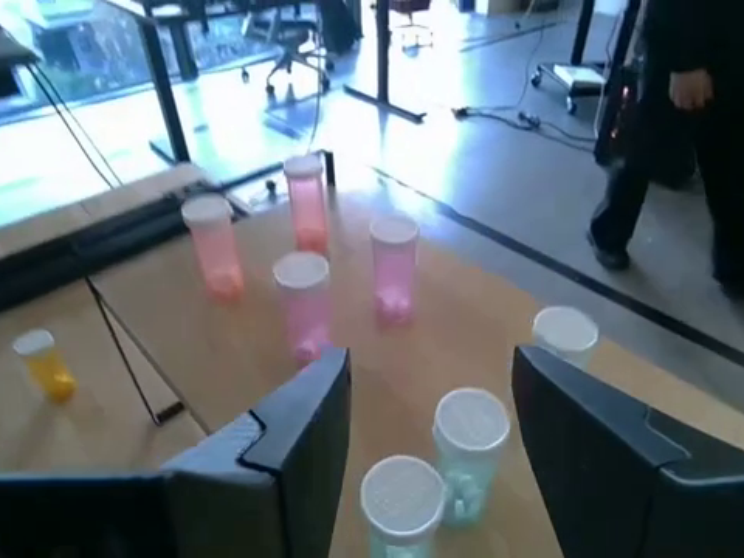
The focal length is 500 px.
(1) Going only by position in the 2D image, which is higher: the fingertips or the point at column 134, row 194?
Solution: the point at column 134, row 194
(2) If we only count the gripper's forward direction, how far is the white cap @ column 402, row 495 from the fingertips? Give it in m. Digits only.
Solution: 0.025
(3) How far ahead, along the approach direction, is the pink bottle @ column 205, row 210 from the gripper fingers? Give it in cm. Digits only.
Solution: 18.5
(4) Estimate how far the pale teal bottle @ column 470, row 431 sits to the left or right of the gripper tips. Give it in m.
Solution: 0.016 to the right
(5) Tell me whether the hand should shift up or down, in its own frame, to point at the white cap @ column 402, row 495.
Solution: down
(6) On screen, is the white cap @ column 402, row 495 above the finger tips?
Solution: no
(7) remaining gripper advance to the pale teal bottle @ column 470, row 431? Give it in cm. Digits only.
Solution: 4.6
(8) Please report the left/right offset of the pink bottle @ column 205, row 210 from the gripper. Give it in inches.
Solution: 4.6 to the left
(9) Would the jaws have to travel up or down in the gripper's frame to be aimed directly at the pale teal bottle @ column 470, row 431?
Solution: down
